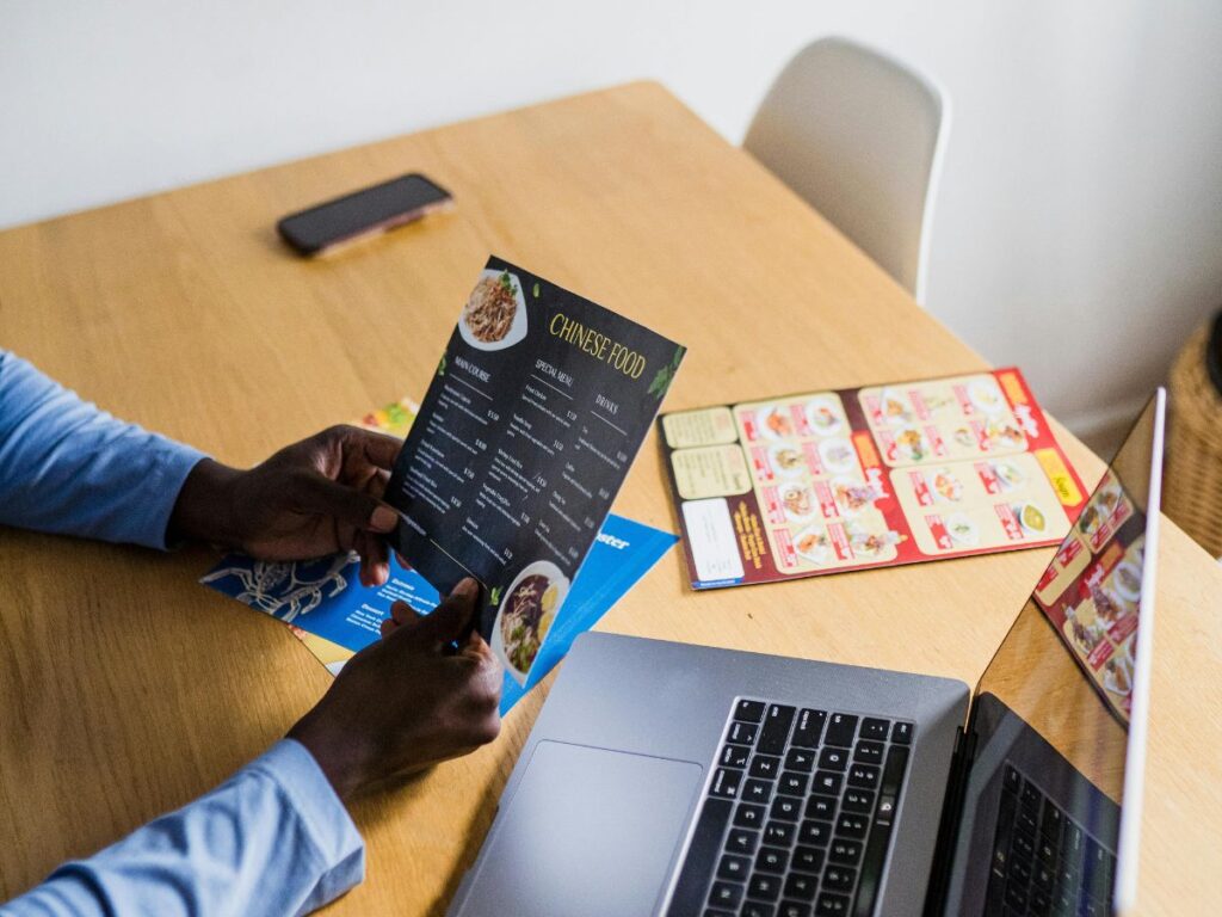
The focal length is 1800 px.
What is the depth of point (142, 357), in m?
1.462
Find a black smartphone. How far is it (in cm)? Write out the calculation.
Pixel: (363, 213)
Edges: (282, 238), (448, 191)
Size in the image = √((448 − 282)² + (238 − 191)²) = 173 px
Actual size ≈ 15.5 cm
Depth = focal length × actual size / size in the image = 1800 × 15.5 / 173 = 161.3 cm
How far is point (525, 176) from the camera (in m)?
1.688
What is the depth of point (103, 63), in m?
1.662
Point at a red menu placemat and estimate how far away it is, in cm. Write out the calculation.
Pixel: (868, 478)
Edges: (673, 497), (1066, 460)
Size in the image = √((1066 − 673)² + (497 − 460)²) = 395 px
Actual size ≈ 27.8 cm
Depth = focal length × actual size / size in the image = 1800 × 27.8 / 395 = 126.7 cm
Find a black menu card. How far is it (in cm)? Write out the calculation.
Pixel: (525, 445)
Edges: (481, 632), (573, 295)
Size in the image = √((573 − 481)² + (632 − 295)²) = 349 px
Actual size ≈ 21.1 cm
Depth = focal length × actual size / size in the image = 1800 × 21.1 / 349 = 108.8 cm
